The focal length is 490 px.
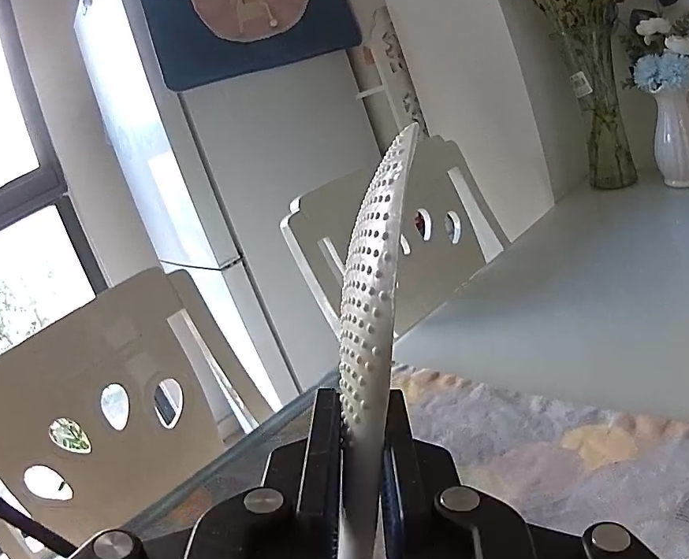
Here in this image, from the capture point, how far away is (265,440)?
424 millimetres

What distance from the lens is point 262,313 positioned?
1128mm

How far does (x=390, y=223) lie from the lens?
0.385 ft

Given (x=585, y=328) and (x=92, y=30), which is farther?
(x=92, y=30)

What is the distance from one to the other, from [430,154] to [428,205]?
0.089 meters

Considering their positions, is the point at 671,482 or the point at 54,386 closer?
the point at 671,482

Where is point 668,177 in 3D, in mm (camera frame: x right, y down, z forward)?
(551, -175, 682)

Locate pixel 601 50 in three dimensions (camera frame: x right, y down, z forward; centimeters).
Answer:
(44.7, -40.1, 69.4)

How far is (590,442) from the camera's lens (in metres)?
0.291

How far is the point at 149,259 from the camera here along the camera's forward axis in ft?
5.157

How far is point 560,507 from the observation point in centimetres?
25.3

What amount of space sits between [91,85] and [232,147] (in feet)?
2.170

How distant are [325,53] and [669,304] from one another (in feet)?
3.354

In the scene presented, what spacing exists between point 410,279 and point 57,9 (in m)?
1.603

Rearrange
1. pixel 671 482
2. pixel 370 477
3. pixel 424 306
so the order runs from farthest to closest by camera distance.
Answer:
pixel 424 306
pixel 671 482
pixel 370 477

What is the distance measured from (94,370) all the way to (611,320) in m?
0.544

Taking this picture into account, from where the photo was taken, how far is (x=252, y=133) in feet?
3.502

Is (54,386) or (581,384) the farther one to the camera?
(54,386)

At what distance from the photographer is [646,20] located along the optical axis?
2.009 feet

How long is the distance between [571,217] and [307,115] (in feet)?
2.299

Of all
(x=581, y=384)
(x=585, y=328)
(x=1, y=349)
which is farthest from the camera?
(x=1, y=349)

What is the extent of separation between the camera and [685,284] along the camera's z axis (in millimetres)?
425

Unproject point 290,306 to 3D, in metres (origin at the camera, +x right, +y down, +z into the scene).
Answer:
(-0.130, 0.066, 1.169)
